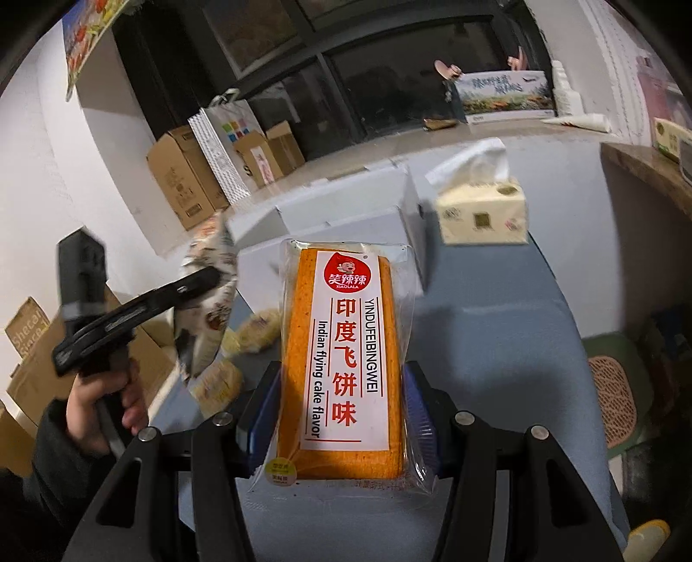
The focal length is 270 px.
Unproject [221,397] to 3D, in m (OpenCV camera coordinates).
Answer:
(-0.150, 0.123, 0.294)

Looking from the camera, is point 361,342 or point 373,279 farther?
point 373,279

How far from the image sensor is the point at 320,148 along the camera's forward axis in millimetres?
990

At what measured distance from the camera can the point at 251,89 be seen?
2.678ft

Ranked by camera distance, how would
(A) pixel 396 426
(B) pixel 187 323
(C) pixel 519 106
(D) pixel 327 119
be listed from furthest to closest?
(D) pixel 327 119 > (C) pixel 519 106 > (B) pixel 187 323 > (A) pixel 396 426

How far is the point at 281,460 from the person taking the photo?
8.3 centimetres

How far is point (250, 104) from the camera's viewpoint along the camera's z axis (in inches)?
35.32

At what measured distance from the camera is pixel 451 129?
565mm

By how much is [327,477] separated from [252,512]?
17.9 cm

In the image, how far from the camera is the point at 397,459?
88 mm

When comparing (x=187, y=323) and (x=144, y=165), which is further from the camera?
(x=144, y=165)

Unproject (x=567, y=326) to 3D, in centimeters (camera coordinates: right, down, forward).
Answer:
(23.0, 2.8, 19.7)

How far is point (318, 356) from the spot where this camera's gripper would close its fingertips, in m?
0.026

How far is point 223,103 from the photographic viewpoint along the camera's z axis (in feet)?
2.505

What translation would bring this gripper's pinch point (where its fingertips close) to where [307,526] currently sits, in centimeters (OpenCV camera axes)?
(-2.9, 15.0, 2.8)

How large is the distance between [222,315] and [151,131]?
1.177 meters

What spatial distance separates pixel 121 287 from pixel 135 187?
715 mm

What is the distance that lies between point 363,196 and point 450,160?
0.602 ft

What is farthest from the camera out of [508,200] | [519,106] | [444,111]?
[444,111]

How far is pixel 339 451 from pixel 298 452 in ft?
0.051

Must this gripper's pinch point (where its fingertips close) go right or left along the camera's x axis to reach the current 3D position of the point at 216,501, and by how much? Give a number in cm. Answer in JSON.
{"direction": "left", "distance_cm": 3.1}

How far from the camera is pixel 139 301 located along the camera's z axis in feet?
0.494

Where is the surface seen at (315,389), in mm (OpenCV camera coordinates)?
(-10, 36, 102)

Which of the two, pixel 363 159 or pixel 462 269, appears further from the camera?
pixel 363 159

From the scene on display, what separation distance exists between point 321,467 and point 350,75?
1.129 m

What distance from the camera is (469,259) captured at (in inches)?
13.29

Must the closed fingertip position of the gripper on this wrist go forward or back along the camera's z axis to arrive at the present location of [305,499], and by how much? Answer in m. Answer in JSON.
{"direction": "forward", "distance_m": 0.050}
